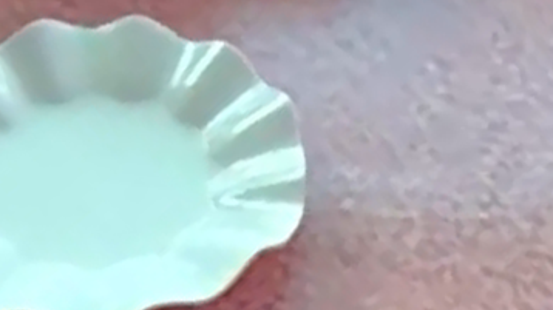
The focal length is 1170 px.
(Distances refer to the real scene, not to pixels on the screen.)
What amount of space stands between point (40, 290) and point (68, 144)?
3.55 inches

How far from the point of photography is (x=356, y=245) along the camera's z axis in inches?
20.42

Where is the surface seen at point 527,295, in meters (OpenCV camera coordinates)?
(0.109, 0.061, 0.505)

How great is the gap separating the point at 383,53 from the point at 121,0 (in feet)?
0.469

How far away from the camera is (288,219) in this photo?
0.497 meters

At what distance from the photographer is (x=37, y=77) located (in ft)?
1.850

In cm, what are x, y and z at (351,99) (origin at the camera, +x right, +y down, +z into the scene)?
(3.8, -2.8, 58.8)

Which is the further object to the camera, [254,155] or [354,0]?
[354,0]

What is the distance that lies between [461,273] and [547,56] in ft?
0.533

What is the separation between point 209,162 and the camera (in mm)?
547

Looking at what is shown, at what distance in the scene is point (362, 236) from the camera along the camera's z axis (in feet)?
1.712

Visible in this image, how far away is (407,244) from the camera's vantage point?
52.0 centimetres

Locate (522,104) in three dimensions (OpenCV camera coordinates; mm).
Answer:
(126, -26, 593)

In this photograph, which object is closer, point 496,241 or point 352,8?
point 496,241

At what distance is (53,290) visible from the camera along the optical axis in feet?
1.569

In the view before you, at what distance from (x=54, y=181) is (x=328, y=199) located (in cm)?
12.4

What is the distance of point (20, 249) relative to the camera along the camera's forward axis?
49.6 cm

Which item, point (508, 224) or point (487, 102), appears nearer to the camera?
point (508, 224)

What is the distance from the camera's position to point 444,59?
611 millimetres

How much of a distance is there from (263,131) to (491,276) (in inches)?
4.87

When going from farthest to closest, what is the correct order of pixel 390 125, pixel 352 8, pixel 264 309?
pixel 352 8 → pixel 390 125 → pixel 264 309

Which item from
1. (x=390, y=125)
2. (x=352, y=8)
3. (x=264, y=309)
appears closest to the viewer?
(x=264, y=309)

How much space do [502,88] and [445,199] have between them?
0.088 m
